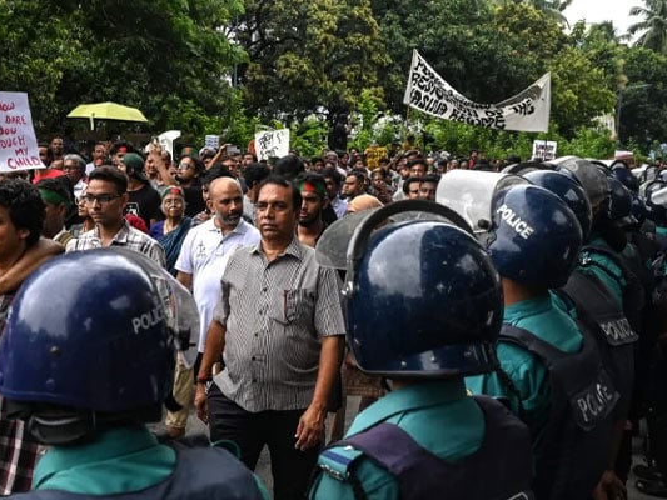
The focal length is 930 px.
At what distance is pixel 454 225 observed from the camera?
7.40 ft

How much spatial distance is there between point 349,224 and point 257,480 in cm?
112

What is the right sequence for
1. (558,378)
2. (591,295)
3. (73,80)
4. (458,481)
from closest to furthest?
(458,481)
(558,378)
(591,295)
(73,80)

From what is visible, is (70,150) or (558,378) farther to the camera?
(70,150)

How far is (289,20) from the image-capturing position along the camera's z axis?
3241cm

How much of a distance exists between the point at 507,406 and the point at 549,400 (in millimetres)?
189

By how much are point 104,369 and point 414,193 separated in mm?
7025

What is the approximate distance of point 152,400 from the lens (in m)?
1.77

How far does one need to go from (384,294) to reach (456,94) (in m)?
15.8

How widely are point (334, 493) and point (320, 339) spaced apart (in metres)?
2.50

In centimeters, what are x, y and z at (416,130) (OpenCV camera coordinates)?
(220, -318, 2493)

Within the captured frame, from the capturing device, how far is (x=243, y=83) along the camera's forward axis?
34599 mm

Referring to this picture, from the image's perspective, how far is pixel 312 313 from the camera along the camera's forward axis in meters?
4.37

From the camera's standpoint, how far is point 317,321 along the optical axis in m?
4.36

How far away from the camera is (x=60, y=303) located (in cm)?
170

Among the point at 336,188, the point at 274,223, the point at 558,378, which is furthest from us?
the point at 336,188

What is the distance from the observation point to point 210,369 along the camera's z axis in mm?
4752

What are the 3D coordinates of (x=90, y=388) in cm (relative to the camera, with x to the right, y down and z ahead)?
(-44, 25, 168)

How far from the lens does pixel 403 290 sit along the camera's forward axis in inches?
79.6

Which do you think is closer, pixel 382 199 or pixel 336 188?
pixel 336 188

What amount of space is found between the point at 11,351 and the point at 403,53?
34.3 metres

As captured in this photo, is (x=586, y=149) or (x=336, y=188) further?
(x=586, y=149)

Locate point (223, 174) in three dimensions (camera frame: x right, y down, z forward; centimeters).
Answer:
(-105, -72, 889)
